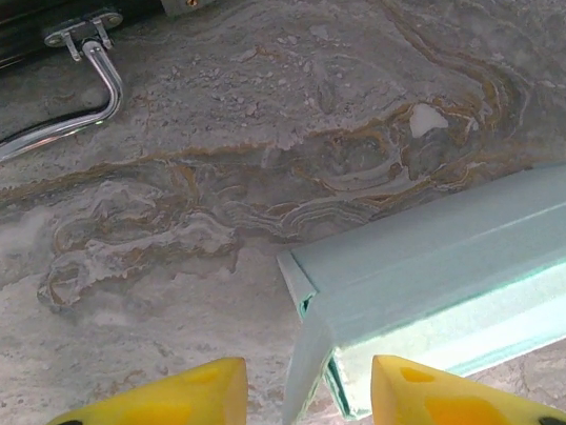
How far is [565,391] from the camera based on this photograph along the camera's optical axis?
0.740ft

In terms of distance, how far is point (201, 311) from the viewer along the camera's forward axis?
0.719ft

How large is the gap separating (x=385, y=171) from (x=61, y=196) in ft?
0.56

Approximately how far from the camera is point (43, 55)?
204 millimetres

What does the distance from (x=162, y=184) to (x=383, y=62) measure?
0.452 ft

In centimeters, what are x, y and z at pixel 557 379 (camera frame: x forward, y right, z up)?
(22.6, 15.8, -9.6)

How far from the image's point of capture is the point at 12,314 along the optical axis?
0.706ft

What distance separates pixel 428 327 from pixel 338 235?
0.11 meters

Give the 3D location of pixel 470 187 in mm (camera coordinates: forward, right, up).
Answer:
(228, 106, 14)

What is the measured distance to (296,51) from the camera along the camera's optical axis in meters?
0.23

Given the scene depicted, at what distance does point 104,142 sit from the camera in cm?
22.0

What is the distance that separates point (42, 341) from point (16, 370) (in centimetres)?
2.0

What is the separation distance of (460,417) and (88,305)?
0.20 meters

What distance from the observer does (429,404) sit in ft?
0.22

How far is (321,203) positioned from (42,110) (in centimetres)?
15.3

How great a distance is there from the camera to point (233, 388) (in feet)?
0.26

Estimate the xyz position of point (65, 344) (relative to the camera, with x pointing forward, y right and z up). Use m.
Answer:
(0.216, -0.113, -0.068)

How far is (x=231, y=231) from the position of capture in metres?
0.22
